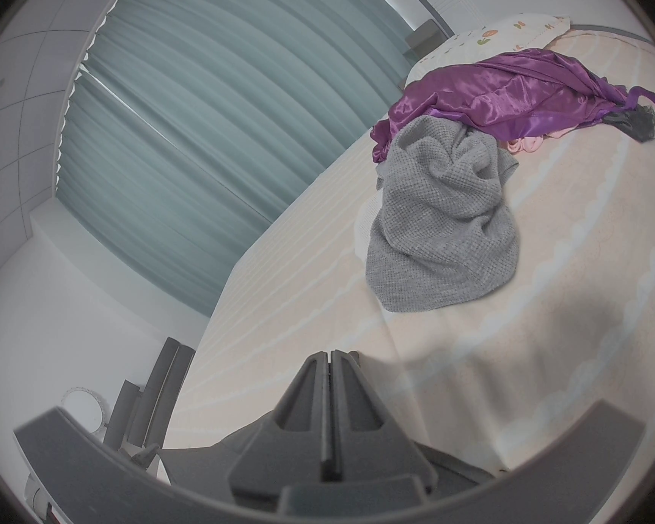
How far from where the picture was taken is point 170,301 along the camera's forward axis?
1753mm

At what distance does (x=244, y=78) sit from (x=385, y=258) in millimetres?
1497

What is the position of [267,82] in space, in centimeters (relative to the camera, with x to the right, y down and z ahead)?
(-38.1, -114.6, 94.3)

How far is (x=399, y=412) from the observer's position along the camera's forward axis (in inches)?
5.31

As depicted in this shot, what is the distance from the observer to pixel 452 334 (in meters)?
0.144

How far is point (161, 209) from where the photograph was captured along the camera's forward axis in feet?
4.747

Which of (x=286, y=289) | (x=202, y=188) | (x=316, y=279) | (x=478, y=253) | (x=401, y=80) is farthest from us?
(x=202, y=188)

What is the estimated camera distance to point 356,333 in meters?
0.221

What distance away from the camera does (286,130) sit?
1.146 meters

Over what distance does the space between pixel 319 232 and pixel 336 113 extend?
1.092 meters

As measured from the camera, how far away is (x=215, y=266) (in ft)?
6.123

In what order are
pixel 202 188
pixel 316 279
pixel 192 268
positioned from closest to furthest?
1. pixel 316 279
2. pixel 202 188
3. pixel 192 268

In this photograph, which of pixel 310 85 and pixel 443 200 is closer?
pixel 443 200

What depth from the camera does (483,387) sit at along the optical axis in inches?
4.05

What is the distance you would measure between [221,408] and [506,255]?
54.0cm

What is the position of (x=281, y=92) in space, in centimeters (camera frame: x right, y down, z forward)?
(-29.5, -109.0, 99.1)

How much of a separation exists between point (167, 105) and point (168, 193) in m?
0.736

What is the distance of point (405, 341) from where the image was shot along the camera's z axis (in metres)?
0.173

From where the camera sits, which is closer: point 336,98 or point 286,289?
point 286,289

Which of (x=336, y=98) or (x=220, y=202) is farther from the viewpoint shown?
(x=220, y=202)

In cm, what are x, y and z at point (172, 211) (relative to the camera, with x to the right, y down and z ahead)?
(-141.6, -45.1, 147.0)

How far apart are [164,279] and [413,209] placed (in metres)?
2.424

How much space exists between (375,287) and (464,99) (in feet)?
0.800
